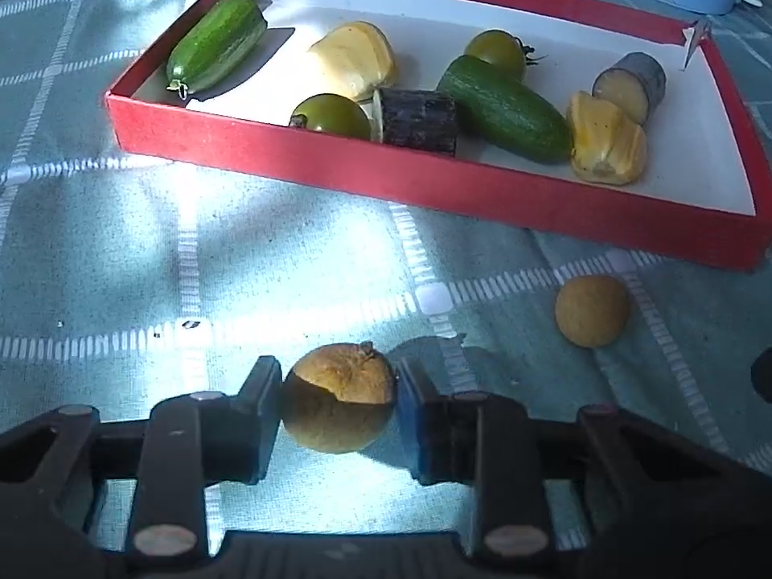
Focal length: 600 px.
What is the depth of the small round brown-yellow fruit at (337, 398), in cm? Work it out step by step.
Actual size ≈ 2.7 cm
Edge pixels: (337, 343), (337, 453)
Apparent size = 453 - 343 = 110 px
Depth = focal length * actual size / apparent size = 600 * 2.7 / 110 = 14.7 cm
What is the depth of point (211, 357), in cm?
20.3
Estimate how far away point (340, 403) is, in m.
0.14
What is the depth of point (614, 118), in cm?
26.7
